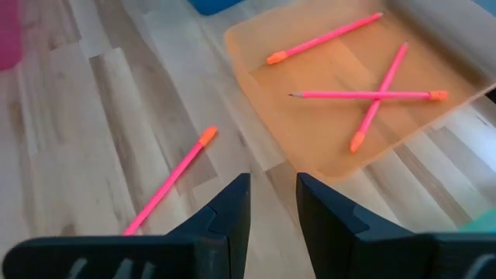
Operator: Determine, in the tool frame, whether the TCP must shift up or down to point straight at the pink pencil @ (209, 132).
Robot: Down
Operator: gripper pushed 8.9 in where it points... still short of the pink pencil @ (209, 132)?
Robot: No
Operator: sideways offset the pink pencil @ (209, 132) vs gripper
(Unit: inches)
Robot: 2.3 in left
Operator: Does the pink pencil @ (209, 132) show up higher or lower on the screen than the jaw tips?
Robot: Higher
